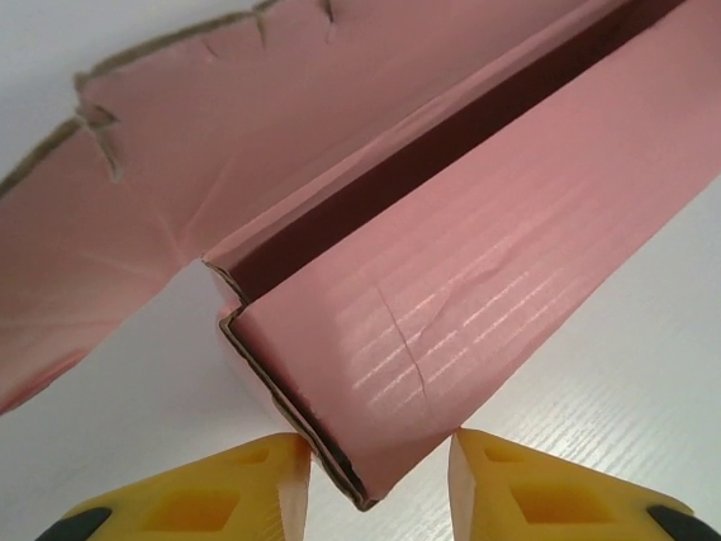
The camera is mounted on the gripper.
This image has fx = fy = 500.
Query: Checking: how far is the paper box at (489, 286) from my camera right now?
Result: The camera sees the paper box at (489, 286) at a depth of 8.9 cm.
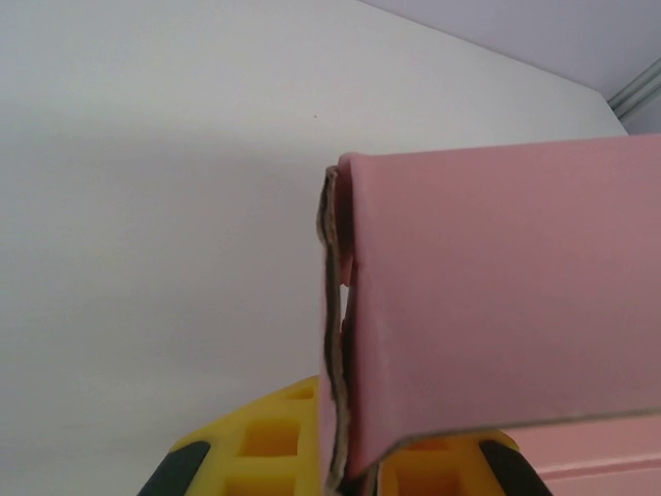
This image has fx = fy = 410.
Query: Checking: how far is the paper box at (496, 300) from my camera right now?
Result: The camera sees the paper box at (496, 300) at a depth of 6.2 cm.
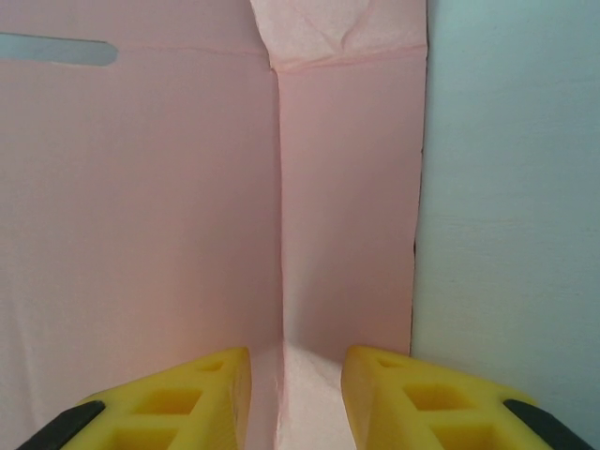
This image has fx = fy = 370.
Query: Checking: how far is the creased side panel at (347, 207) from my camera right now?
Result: The camera sees the creased side panel at (347, 207) at a depth of 9.5 cm.
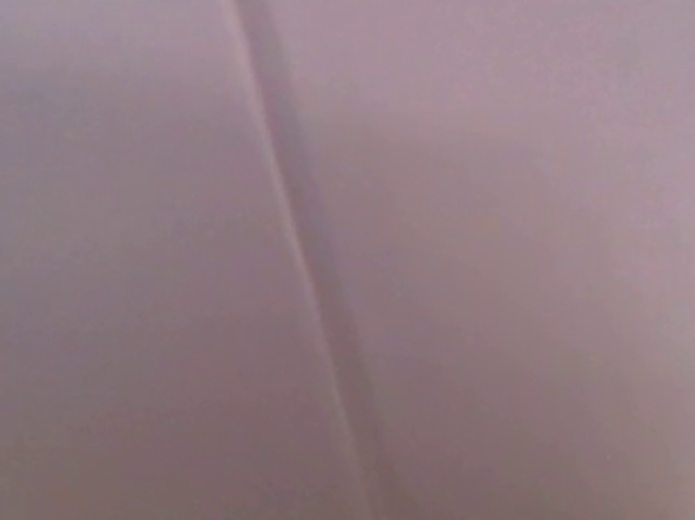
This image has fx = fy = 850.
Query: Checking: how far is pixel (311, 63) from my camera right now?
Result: The camera sees pixel (311, 63) at a depth of 8.6 cm.
